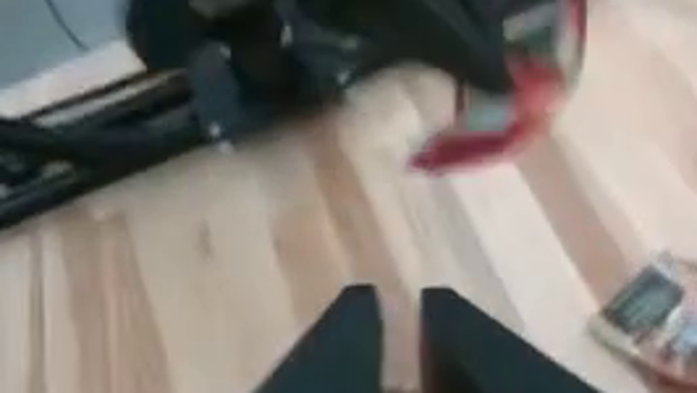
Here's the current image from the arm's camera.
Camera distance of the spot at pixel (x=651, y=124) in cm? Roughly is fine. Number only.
57
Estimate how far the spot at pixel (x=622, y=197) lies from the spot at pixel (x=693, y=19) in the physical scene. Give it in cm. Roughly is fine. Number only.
17
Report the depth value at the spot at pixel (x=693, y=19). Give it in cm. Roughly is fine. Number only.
62
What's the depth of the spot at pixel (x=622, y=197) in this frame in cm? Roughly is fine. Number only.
54
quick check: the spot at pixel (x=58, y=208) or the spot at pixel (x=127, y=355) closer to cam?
spot at pixel (x=127, y=355)
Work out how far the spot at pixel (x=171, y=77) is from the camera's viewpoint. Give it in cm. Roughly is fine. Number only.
73
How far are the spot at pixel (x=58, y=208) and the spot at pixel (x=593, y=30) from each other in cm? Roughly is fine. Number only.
44
